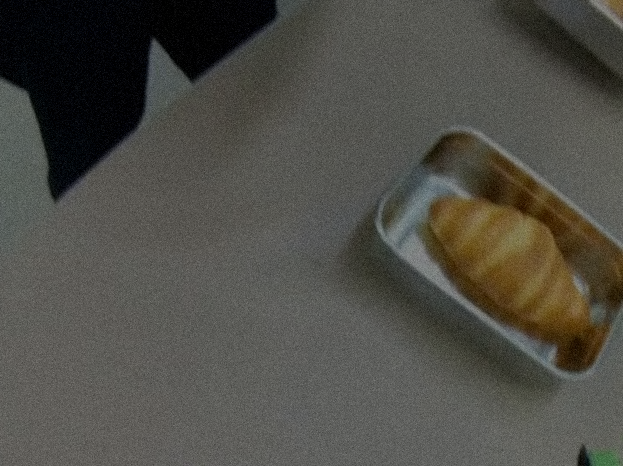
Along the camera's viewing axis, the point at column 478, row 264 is 42.7 centimeters out.
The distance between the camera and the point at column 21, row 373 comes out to 37.1 centimeters.
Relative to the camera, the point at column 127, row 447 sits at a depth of 36.3 centimeters.
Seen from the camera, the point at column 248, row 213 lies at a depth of 44.9 centimeters.
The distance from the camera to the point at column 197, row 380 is 38.9 centimeters.
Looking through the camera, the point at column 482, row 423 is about 40.7 centimeters away.
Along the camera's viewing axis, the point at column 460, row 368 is 42.3 centimeters out.
